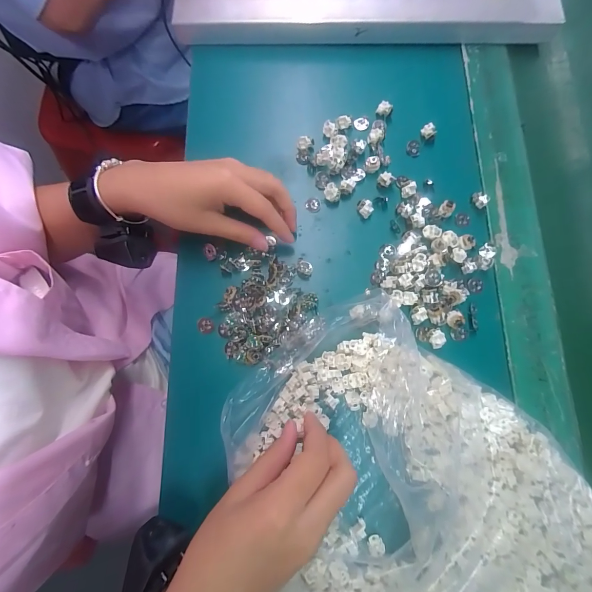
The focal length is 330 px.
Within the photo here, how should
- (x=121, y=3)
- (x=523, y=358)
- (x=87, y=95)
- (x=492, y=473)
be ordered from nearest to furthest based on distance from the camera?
(x=492, y=473)
(x=523, y=358)
(x=121, y=3)
(x=87, y=95)

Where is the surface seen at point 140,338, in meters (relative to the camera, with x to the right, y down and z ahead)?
(-0.188, 0.051, 0.404)

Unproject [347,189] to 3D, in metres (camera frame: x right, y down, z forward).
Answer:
(0.051, -0.106, 0.333)

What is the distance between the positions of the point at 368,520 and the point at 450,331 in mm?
176

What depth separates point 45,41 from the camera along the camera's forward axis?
459 millimetres

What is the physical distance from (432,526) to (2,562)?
290mm

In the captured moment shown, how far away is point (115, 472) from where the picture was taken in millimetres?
366

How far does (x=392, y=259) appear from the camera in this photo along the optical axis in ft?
1.04

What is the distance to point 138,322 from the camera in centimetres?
41.2

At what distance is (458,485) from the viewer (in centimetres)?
27.2

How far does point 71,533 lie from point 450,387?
33.9 centimetres

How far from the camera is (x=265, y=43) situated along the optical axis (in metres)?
0.38

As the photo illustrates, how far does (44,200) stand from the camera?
1.017 feet

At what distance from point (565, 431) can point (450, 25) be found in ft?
1.37

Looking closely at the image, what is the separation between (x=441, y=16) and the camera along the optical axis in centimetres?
35.6

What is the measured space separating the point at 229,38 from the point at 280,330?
0.34 meters

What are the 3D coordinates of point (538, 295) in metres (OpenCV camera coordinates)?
(0.229, 0.000, 0.314)

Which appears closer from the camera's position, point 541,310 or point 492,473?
point 492,473

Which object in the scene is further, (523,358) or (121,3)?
(121,3)

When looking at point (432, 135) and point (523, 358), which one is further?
point (432, 135)

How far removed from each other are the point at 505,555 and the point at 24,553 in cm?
33.9

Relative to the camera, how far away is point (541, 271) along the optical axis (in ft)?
1.04

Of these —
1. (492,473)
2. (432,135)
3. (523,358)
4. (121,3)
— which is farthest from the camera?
(121,3)
